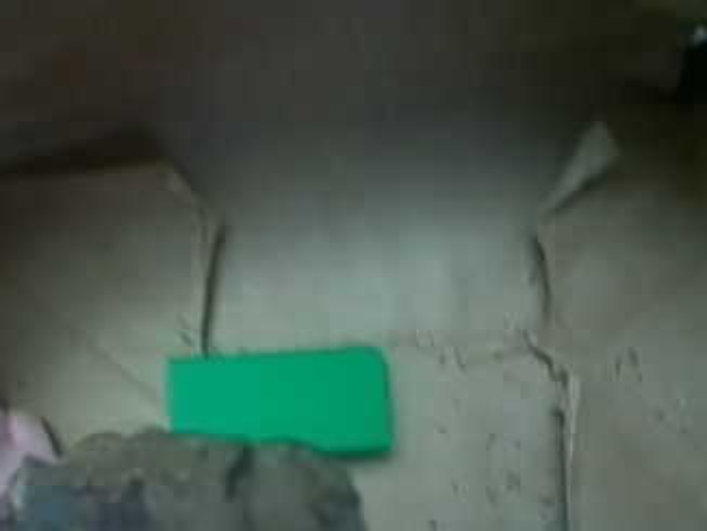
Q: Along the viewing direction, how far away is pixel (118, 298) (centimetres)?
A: 22.6 cm
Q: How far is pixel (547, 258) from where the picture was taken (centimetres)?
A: 23.4 cm
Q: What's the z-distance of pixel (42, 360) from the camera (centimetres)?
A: 21.8 cm
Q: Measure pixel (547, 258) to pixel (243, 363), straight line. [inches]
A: 3.9 in
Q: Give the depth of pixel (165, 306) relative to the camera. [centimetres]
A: 22.6 cm
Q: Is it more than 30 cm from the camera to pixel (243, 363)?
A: no
